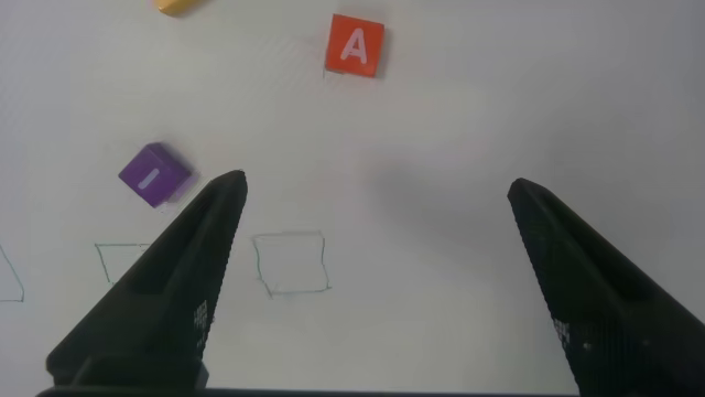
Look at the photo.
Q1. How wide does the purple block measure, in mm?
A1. Probably around 30 millimetres.

